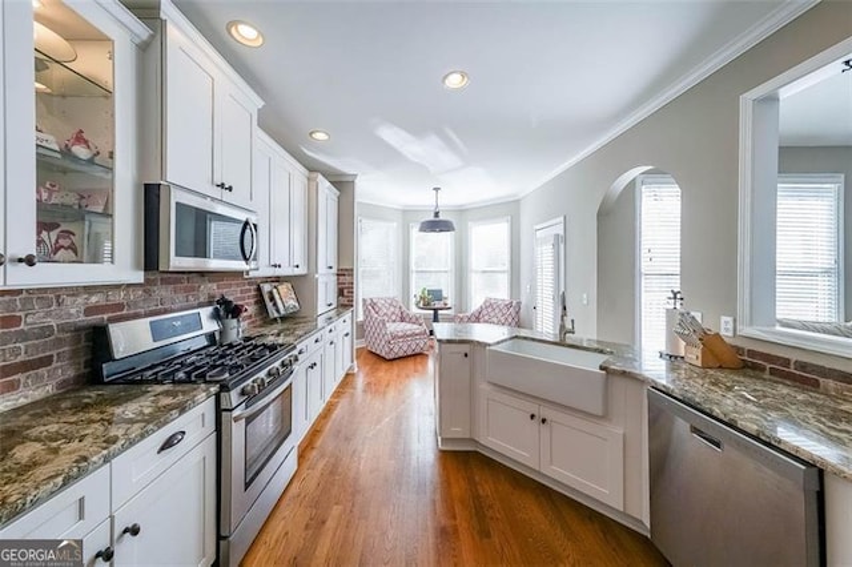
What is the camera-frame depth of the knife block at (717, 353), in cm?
192.9
